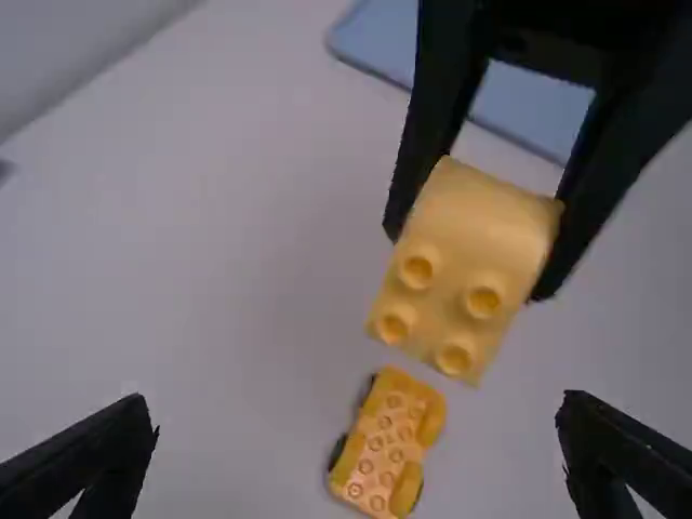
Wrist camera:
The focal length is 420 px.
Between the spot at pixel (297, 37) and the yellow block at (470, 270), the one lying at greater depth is the spot at pixel (297, 37).
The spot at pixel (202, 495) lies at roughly 27.5 cm from the camera.
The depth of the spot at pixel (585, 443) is 8.4 cm.
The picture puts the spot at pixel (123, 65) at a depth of 45.4 cm.
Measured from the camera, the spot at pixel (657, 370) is 38.3 cm away.
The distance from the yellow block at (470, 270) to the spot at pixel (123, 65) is 50.4 cm.
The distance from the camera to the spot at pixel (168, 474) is 27.8 cm.
